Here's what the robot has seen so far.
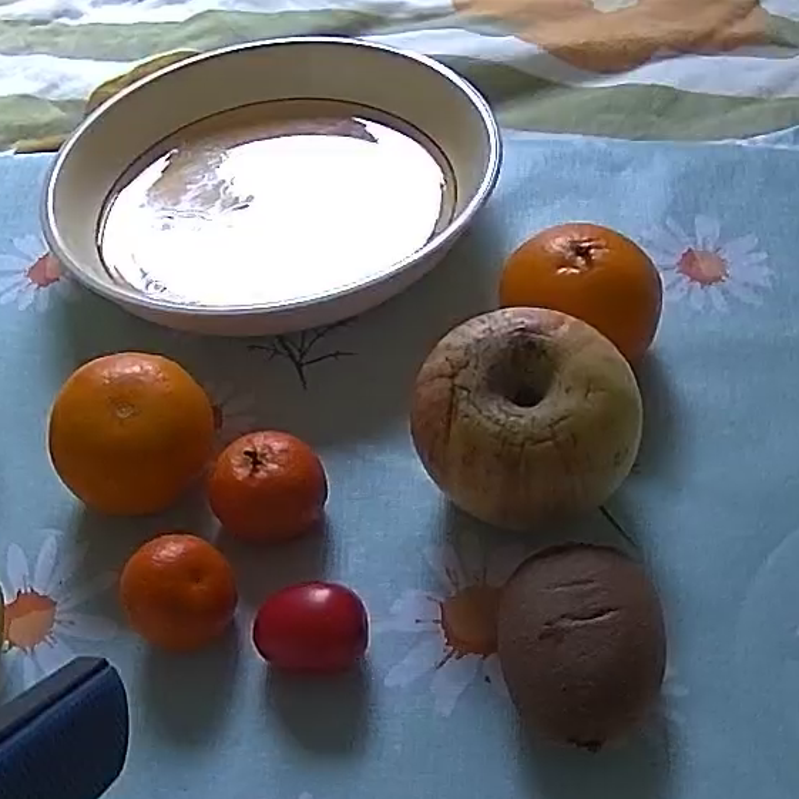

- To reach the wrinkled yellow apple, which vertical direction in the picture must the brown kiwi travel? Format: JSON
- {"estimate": "up"}
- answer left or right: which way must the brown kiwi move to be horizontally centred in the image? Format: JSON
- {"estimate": "left"}
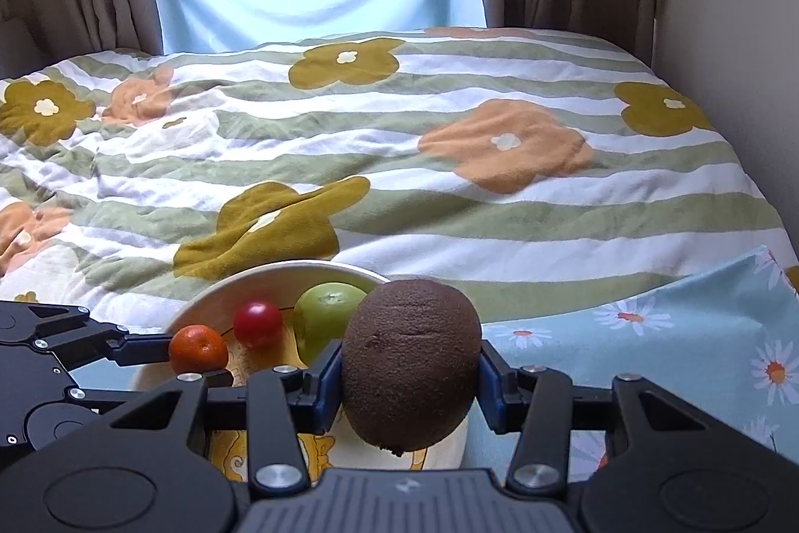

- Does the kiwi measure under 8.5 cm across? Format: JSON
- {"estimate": true}
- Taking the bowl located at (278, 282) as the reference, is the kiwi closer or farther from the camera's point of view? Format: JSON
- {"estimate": "closer"}
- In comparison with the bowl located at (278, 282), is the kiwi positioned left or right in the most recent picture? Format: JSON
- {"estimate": "right"}
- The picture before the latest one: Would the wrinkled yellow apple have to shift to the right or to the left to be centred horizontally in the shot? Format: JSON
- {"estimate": "left"}
